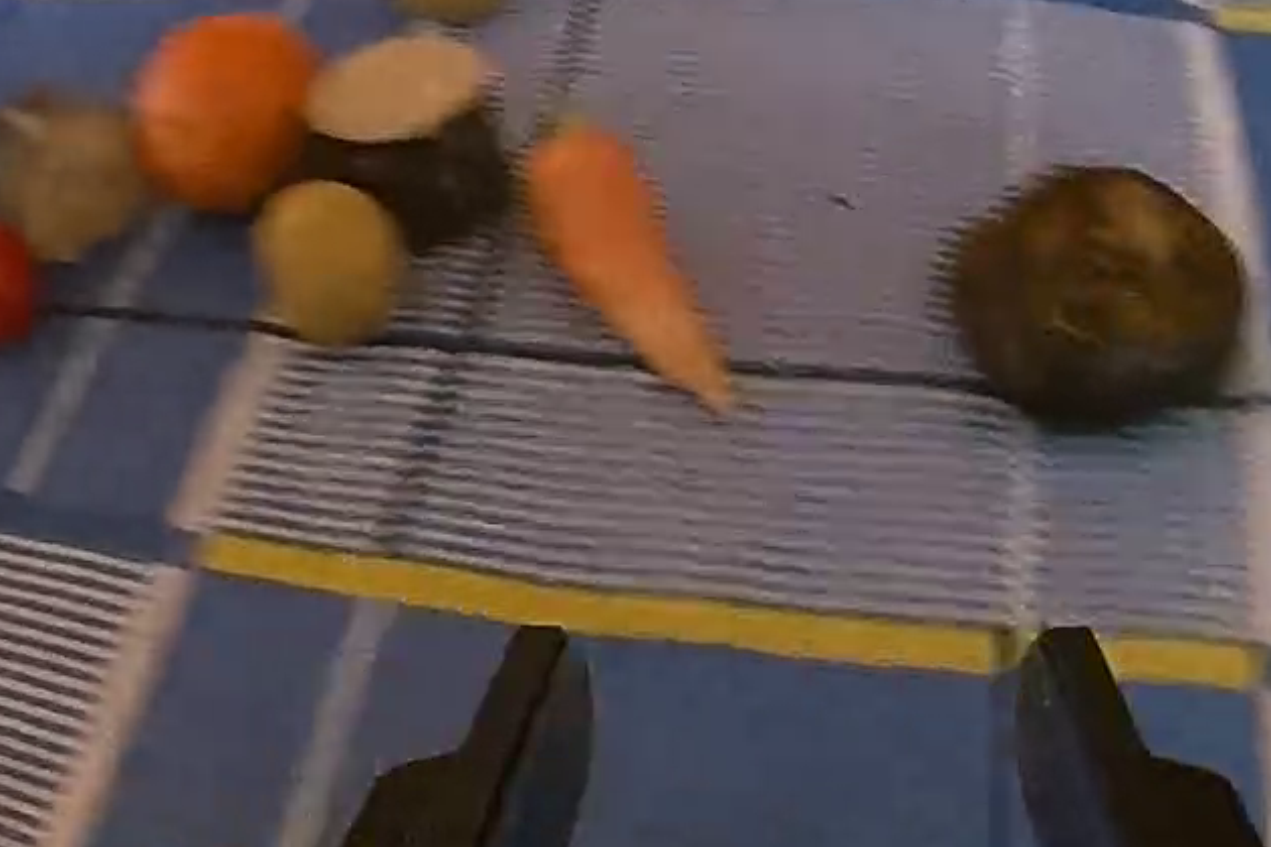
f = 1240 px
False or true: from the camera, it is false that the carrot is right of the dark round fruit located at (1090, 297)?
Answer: true
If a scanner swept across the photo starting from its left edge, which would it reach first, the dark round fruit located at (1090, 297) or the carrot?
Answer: the carrot
